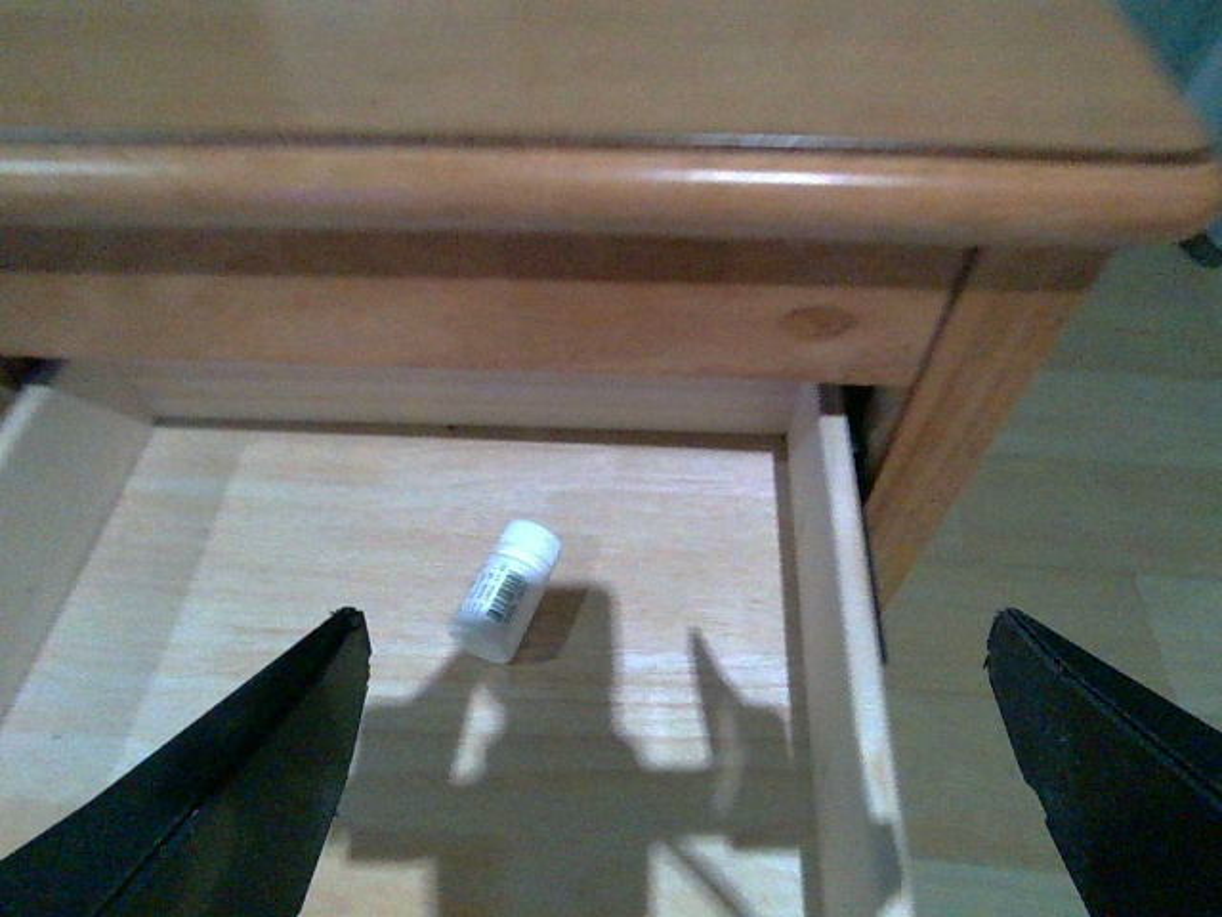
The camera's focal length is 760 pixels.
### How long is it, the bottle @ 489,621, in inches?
It's 2.4 in long.

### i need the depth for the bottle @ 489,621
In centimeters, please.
The depth is 30.6 cm.

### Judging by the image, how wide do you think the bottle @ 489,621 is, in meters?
I'd say 0.027 m.

